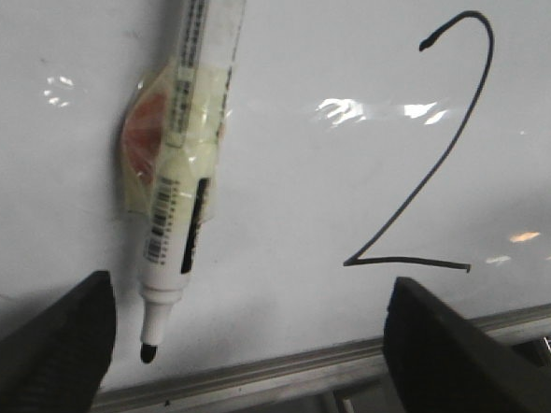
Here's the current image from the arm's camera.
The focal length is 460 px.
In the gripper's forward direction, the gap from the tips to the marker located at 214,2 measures 0.022 m.
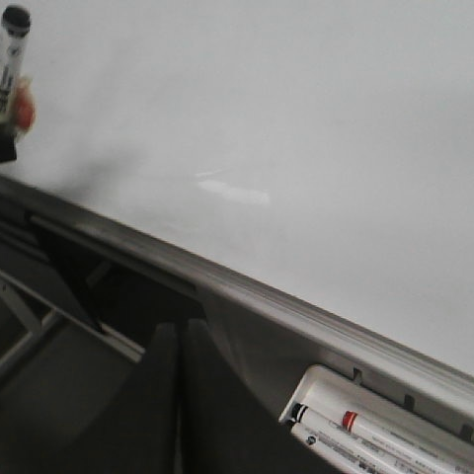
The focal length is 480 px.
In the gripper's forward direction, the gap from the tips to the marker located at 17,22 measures 0.173 m.
